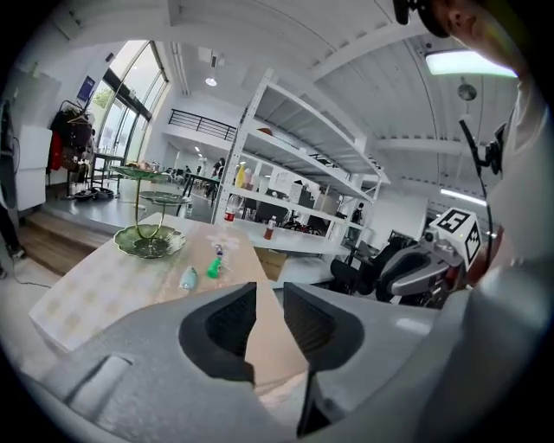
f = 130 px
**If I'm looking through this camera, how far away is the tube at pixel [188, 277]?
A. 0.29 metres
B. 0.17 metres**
A

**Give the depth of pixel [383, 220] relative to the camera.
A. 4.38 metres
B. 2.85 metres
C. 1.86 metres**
A

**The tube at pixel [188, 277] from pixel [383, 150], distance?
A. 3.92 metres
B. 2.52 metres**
A

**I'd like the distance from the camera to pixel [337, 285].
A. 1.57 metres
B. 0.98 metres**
A

